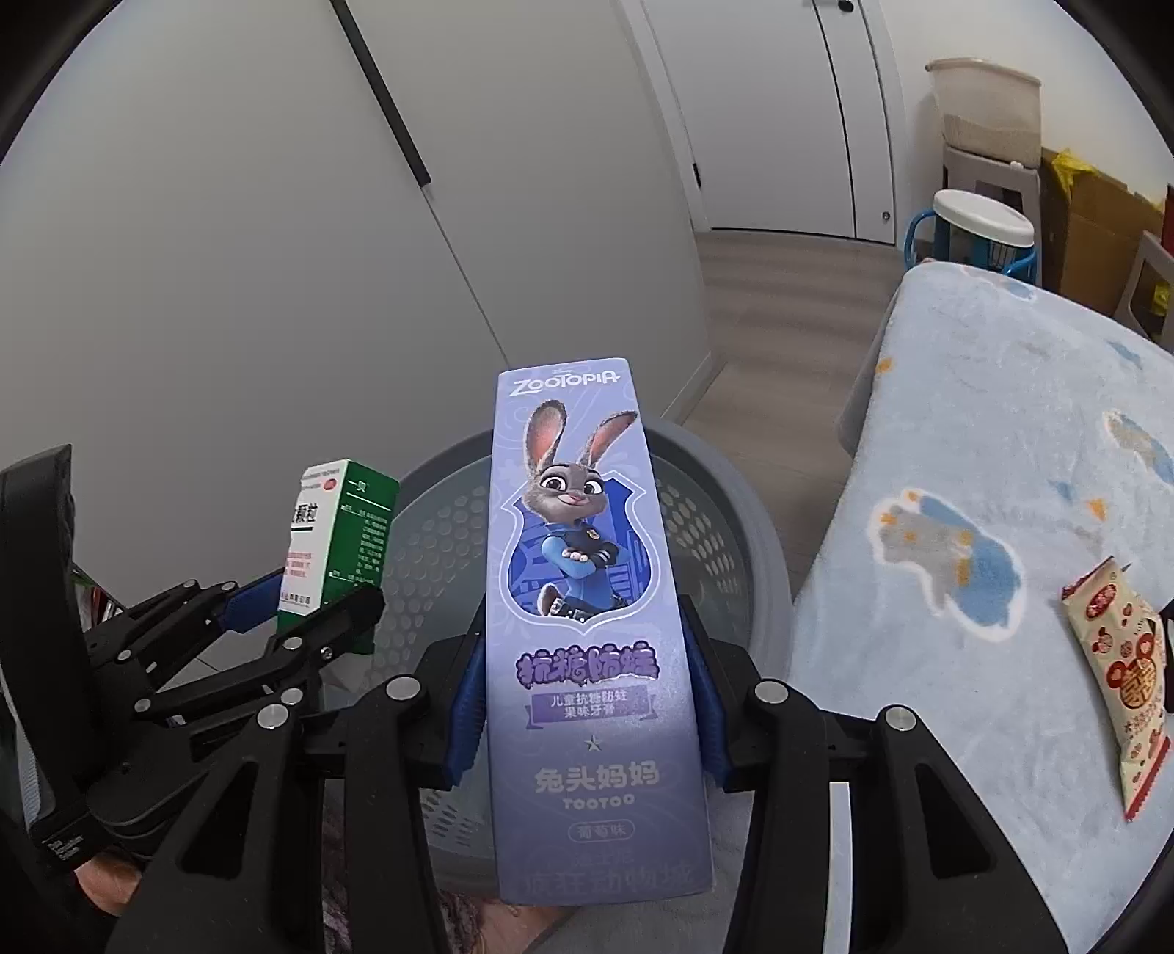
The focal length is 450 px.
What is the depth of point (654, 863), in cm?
6.5
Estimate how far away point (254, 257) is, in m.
0.277
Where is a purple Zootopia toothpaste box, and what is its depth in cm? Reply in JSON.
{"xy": [601, 816], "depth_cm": 7.2}
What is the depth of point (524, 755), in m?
0.080
